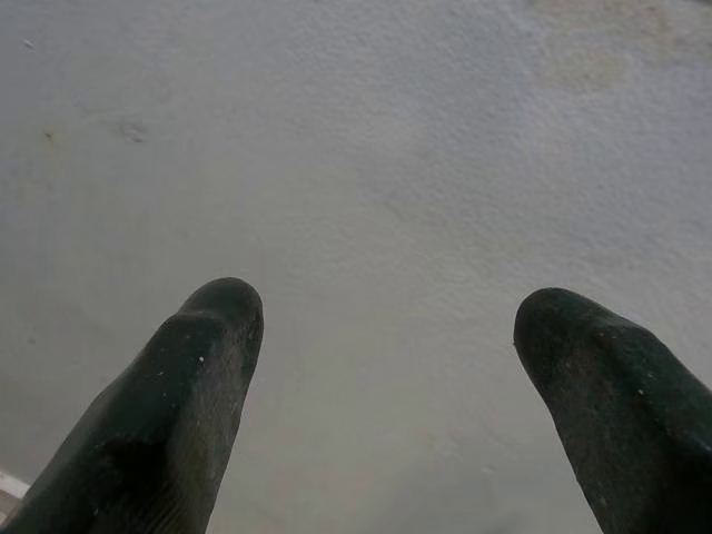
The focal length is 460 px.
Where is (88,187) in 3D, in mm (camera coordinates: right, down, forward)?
(-184, -52, 304)

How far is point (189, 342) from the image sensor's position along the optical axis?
0.230 feet

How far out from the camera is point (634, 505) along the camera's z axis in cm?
6.5

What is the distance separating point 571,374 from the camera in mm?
81

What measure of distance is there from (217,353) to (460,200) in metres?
0.189

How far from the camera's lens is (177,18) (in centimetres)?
23.1

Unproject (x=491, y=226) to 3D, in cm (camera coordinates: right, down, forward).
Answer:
(7.0, -2.0, 24.0)

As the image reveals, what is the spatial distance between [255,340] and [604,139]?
0.188 m

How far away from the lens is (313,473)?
1.257 ft

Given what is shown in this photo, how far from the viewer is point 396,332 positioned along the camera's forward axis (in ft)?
0.948

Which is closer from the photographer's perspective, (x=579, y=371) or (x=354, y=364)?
(x=579, y=371)

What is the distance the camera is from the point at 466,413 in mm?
304

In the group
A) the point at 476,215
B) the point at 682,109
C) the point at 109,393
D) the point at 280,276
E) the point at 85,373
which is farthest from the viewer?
the point at 85,373

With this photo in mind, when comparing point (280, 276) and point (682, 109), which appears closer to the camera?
point (682, 109)

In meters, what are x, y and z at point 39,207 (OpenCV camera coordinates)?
(-0.234, -0.041, 0.326)

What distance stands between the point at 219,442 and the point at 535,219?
20.1 cm

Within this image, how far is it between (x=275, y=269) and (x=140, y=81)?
13.4 cm

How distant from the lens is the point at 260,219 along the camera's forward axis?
0.910 ft

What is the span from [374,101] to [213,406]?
18.9cm

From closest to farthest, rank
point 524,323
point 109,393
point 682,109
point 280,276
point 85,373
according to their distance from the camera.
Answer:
point 109,393 → point 524,323 → point 682,109 → point 280,276 → point 85,373

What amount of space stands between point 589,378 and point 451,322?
0.201 metres

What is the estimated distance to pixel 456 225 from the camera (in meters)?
0.245

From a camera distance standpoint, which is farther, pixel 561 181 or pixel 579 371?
pixel 561 181
